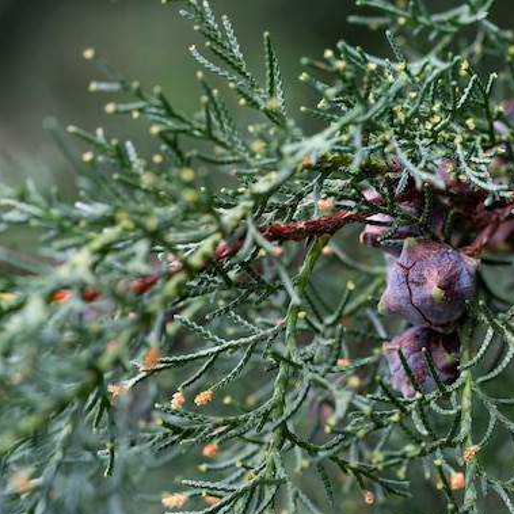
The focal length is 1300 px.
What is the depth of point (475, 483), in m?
0.277
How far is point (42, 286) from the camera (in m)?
0.230
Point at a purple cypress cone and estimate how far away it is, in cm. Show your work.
Pixel: (429, 285)
Opposite edges: (380, 307), (475, 263)
Size in the image = sqrt((475 - 380)^2 + (307 - 263)^2) = 105 px
True size ≈ 2.2 cm
Depth = focal length * true size / size in the image = 1300 * 2.2 / 105 = 27.2 cm
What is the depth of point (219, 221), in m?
0.246
